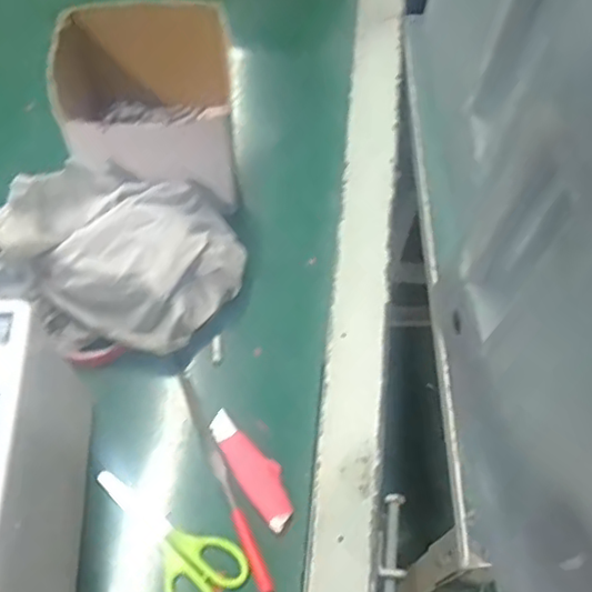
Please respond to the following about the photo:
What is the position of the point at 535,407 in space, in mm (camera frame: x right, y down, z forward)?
(153, 71, 429)

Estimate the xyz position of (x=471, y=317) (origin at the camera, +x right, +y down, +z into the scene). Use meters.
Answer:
(0.132, 0.016, 0.512)

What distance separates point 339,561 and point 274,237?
0.298m

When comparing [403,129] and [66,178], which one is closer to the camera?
[66,178]

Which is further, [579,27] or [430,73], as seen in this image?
[430,73]

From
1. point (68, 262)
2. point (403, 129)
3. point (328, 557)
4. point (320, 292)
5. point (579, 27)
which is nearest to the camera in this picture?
point (579, 27)

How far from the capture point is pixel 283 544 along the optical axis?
1.562 feet

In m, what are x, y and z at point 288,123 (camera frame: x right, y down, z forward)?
(-0.009, -0.195, 0.797)

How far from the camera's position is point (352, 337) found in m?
0.563

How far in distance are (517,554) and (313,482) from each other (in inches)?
5.91

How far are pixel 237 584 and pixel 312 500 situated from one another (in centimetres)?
7.9

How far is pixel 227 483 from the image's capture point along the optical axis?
494mm

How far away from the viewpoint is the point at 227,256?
21.66 inches

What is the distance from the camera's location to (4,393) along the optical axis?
0.381 m

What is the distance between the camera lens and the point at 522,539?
429 millimetres

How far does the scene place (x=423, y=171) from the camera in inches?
26.28

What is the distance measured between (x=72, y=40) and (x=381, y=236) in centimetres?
30.4

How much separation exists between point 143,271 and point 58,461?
0.155 m

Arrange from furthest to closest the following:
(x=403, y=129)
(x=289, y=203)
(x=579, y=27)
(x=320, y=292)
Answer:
(x=403, y=129) → (x=289, y=203) → (x=320, y=292) → (x=579, y=27)

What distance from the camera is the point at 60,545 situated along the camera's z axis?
437 mm

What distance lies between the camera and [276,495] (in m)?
0.491

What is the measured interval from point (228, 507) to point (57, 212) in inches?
10.07

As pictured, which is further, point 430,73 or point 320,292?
point 430,73
